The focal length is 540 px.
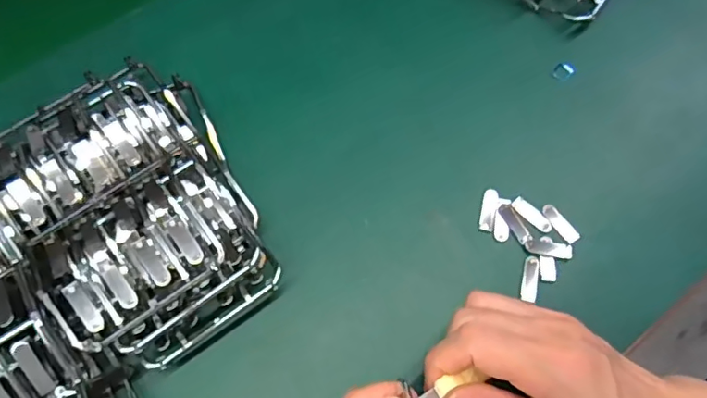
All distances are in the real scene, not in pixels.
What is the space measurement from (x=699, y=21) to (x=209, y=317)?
40.7 centimetres

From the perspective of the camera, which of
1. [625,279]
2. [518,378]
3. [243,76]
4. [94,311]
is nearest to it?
[518,378]

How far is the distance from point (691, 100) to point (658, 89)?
23 mm

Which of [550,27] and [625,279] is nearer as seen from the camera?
[625,279]

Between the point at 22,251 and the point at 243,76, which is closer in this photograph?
the point at 22,251

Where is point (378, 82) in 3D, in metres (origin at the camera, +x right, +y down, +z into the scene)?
(0.017, -0.080, 0.377)

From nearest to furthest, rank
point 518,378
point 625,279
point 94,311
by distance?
point 518,378 → point 94,311 → point 625,279

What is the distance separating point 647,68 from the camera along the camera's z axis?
395 millimetres

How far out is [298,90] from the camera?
372 millimetres

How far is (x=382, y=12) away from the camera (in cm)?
40.0

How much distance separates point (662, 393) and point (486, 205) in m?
0.138

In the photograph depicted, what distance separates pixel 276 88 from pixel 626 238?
24.6 centimetres

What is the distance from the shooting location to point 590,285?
327 mm

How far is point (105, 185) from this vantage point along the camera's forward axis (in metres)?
0.307

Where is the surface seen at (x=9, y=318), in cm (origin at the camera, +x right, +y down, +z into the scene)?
(-17.1, 6.0, 27.1)

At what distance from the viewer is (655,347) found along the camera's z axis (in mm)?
1068

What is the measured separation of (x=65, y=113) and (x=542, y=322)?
0.952ft

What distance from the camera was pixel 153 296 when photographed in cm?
28.4

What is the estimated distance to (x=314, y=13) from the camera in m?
0.395

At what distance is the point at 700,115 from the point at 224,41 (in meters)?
0.336

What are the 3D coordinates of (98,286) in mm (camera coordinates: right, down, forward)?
(-132, 45, 282)

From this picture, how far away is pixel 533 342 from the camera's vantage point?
9.42 inches

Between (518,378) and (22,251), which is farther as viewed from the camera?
(22,251)
